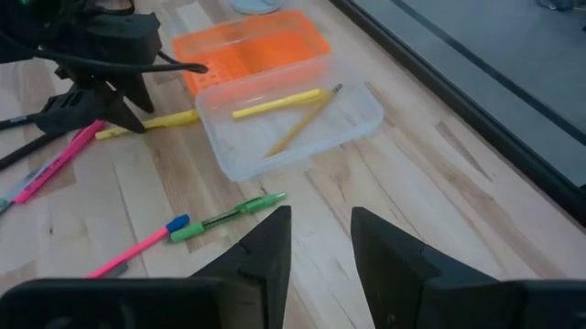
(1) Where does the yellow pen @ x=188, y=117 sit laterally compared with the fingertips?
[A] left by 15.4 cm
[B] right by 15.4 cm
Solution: [A] left by 15.4 cm
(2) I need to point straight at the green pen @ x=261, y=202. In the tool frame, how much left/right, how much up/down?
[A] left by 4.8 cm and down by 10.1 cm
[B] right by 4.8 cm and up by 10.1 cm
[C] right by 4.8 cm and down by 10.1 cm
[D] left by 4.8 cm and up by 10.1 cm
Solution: [A] left by 4.8 cm and down by 10.1 cm
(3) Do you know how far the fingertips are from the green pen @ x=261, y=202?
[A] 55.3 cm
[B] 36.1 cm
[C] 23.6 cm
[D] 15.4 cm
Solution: [C] 23.6 cm
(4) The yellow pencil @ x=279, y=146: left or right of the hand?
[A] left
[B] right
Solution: [A] left
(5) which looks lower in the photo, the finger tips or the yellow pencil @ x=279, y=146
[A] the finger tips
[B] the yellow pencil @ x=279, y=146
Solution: [A] the finger tips
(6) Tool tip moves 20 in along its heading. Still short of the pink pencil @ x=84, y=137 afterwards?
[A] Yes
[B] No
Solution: [B] No
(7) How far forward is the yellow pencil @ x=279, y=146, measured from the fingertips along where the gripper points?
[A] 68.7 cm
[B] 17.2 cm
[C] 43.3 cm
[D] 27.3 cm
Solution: [D] 27.3 cm
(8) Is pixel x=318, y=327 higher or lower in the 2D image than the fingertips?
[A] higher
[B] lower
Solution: [B] lower
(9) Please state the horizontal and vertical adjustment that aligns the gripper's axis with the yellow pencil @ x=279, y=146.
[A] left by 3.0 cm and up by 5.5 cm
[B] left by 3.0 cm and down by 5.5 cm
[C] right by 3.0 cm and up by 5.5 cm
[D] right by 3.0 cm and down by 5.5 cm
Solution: [B] left by 3.0 cm and down by 5.5 cm
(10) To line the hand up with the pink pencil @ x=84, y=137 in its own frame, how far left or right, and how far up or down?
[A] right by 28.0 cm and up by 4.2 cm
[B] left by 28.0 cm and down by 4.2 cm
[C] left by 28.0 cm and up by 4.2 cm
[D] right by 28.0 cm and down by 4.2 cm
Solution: [B] left by 28.0 cm and down by 4.2 cm
